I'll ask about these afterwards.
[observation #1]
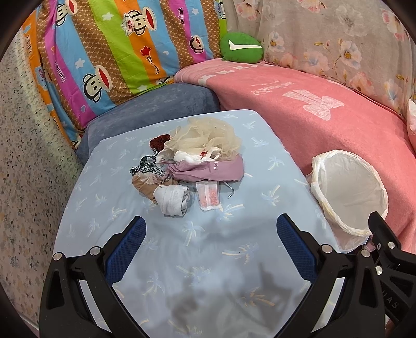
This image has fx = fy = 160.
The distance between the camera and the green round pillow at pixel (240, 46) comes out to 97 centimetres.
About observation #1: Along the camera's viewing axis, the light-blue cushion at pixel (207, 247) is 25 centimetres out.
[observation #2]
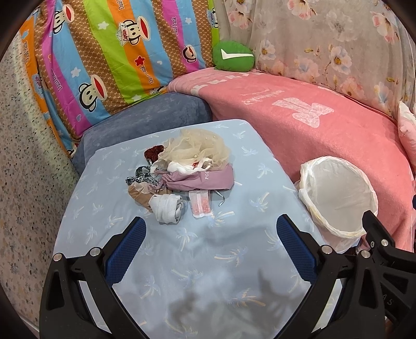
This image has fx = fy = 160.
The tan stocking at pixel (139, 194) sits 33 centimetres from the camera.
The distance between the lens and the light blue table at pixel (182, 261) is 25 centimetres.
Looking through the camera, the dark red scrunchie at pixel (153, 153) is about 45 centimetres away.
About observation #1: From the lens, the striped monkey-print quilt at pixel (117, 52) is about 61 centimetres away.
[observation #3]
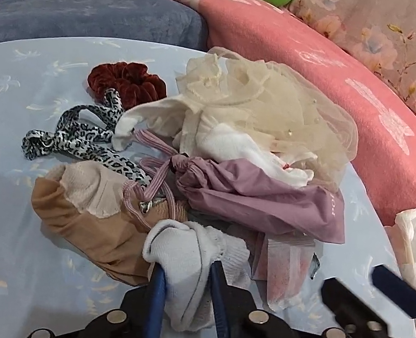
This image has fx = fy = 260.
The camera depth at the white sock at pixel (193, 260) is 11 centimetres.
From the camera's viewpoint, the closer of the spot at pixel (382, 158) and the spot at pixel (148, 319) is the spot at pixel (148, 319).
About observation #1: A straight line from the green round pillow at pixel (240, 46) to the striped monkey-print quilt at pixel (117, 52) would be 90 centimetres long.
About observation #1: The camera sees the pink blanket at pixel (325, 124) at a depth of 39 centimetres.
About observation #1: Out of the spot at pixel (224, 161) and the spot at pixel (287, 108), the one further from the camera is the spot at pixel (287, 108).
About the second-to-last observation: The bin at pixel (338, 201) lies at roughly 40 centimetres from the camera.
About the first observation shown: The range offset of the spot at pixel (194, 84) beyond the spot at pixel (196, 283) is 67 centimetres.
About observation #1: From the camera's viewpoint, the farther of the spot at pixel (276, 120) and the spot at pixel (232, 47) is the spot at pixel (232, 47).
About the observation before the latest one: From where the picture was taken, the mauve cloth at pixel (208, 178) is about 31 centimetres away.
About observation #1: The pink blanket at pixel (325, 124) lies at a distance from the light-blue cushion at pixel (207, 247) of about 47 centimetres.
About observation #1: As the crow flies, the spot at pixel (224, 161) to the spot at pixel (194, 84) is 76 centimetres.
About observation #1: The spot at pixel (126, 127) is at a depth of 63 centimetres.
